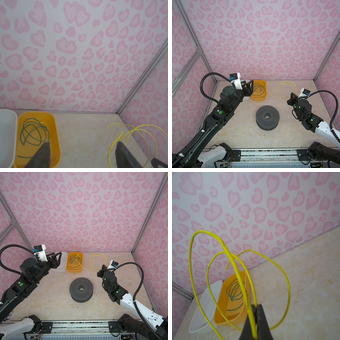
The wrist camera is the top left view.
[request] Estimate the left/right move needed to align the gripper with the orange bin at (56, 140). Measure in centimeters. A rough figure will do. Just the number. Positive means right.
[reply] -11
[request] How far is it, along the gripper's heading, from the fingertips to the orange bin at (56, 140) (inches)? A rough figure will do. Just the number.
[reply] 11
